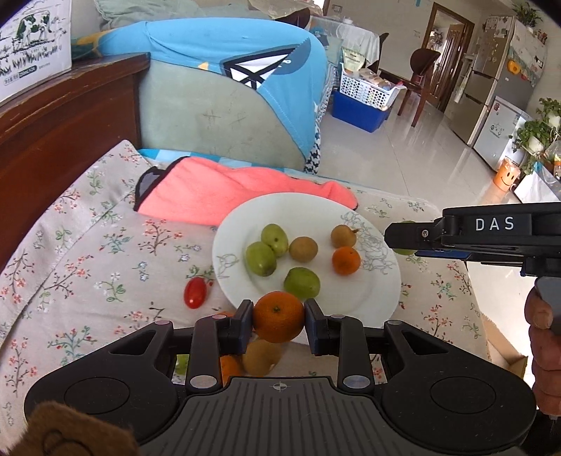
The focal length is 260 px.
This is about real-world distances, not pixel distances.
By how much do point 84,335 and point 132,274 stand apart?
8.0 centimetres

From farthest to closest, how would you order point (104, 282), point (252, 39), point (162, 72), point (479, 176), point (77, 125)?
point (479, 176), point (162, 72), point (252, 39), point (77, 125), point (104, 282)

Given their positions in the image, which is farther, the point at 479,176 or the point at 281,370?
the point at 479,176

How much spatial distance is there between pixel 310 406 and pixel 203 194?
0.933ft

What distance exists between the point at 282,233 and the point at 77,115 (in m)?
0.309

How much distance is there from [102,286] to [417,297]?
34.1cm

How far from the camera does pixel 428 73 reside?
5.433 ft

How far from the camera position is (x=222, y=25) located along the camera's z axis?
0.920 ft

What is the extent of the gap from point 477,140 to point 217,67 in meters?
2.967

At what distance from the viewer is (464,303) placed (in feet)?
0.905

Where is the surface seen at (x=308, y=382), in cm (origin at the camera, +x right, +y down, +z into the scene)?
(0.7, 3.4, 5.7)

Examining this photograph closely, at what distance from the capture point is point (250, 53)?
0.999ft

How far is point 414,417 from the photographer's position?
0.138 ft

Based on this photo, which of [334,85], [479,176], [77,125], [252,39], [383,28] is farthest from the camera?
[383,28]

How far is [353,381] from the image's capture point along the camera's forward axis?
59 millimetres

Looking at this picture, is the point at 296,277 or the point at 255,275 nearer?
the point at 296,277

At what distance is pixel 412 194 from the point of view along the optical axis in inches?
43.79

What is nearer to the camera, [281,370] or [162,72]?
[281,370]

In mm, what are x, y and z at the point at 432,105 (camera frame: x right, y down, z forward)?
(2589, -2344, 3468)

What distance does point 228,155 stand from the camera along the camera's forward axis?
43.3 cm

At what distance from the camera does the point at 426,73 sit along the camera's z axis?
1.654 meters

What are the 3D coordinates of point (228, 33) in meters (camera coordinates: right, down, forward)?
(-0.076, -0.304, 0.286)

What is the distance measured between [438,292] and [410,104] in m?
2.716
